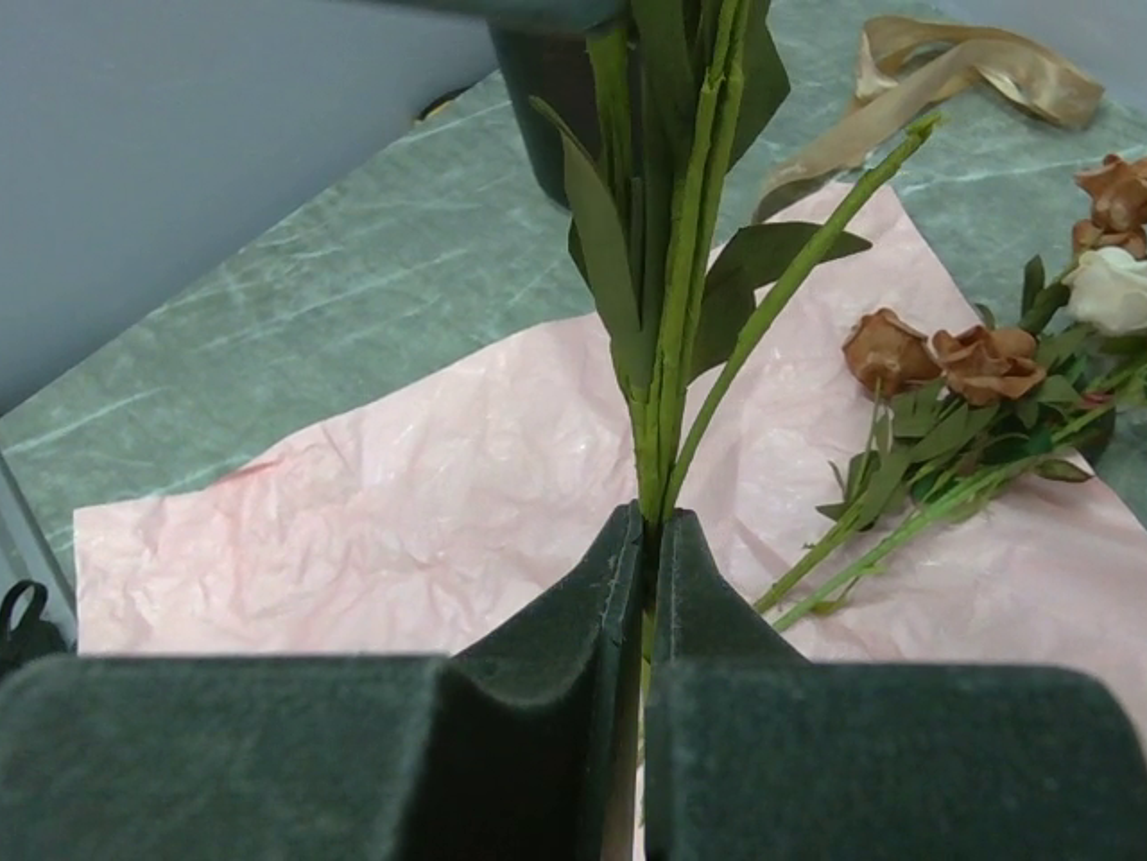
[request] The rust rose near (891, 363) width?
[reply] 4.4 cm.
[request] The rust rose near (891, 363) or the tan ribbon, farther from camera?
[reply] The tan ribbon.
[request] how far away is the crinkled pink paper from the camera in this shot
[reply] 44.8 cm.
